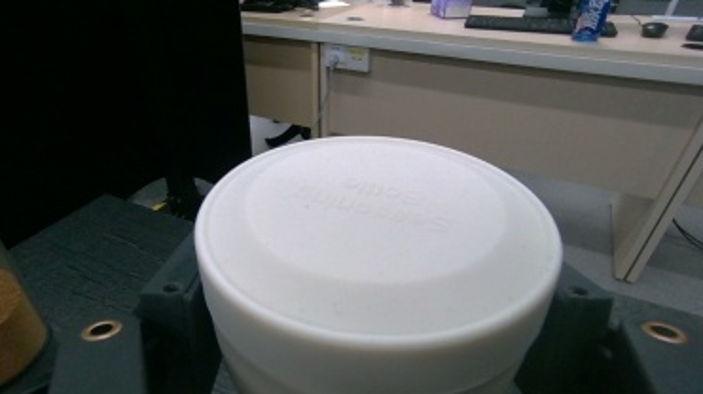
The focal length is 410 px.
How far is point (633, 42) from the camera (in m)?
1.259
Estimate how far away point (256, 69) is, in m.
1.687
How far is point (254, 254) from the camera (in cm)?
6.6
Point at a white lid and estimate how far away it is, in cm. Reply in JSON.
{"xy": [379, 224], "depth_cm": 7.2}
